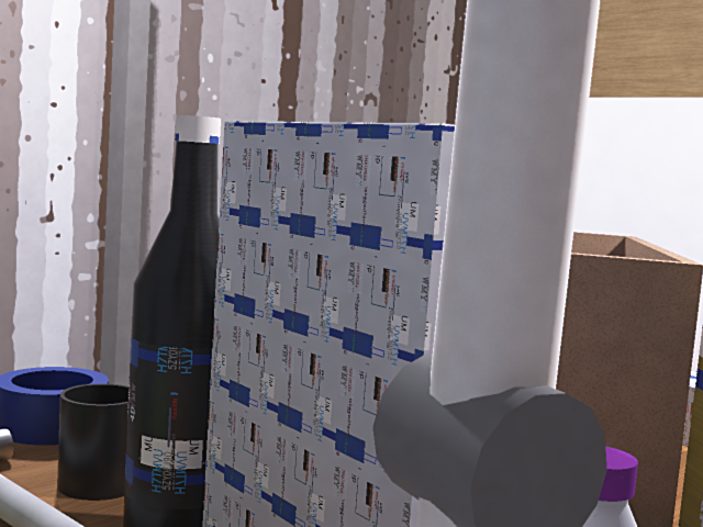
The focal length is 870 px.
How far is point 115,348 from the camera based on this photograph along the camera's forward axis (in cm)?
285.2

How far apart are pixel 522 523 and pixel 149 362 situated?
0.358 metres

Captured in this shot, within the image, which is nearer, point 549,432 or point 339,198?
point 549,432

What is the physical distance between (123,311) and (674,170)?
198.1cm

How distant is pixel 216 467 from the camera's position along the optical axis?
54.9 centimetres

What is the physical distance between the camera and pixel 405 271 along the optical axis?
0.409m

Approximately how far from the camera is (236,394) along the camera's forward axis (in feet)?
1.735

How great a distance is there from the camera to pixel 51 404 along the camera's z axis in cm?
79.4

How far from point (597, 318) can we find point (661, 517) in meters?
0.165

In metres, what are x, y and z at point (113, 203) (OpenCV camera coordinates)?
(-0.777, -0.196, 2.832)

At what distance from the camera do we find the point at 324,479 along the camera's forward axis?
1.512 ft

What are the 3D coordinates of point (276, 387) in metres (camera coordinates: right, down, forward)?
(-0.043, 0.070, 0.495)

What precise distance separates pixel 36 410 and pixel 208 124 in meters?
0.369

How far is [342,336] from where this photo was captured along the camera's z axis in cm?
44.7

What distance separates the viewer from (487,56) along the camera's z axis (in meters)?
0.265

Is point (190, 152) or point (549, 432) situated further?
point (190, 152)

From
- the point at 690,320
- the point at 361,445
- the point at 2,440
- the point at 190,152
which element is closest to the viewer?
the point at 361,445
